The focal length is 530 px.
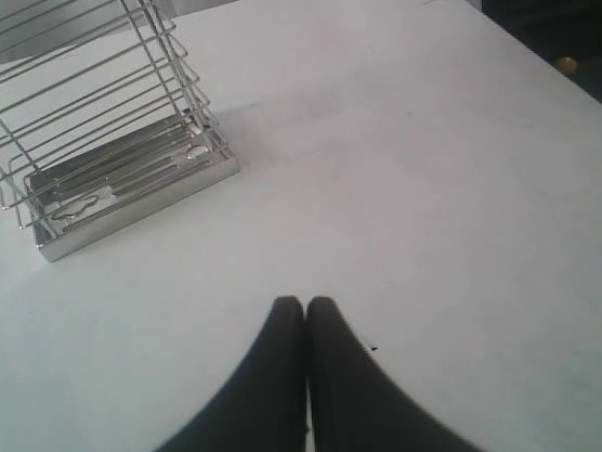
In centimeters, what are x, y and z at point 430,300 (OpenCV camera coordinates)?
(6.8, 3.9, 28.3)

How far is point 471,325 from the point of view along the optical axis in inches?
10.58

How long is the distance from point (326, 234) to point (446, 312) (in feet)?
0.28

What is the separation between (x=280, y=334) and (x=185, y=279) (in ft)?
0.77

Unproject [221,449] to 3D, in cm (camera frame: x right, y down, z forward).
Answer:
(-0.9, 2.6, 6.5)

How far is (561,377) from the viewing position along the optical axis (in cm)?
24.3

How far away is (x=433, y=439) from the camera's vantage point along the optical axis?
0.216ft

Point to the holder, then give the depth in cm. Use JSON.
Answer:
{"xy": [78, 101], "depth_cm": 49.6}

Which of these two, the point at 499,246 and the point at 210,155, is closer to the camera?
the point at 499,246

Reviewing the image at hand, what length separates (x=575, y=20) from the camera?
4.559 ft

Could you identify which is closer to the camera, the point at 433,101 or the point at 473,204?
the point at 473,204

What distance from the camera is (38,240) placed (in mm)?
352

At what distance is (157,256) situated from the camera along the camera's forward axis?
0.34m

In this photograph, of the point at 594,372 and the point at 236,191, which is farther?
the point at 236,191

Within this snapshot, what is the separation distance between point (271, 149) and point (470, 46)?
0.657 ft

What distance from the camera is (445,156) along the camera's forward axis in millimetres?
361

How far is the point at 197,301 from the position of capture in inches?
12.14

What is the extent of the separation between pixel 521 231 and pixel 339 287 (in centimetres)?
10.7
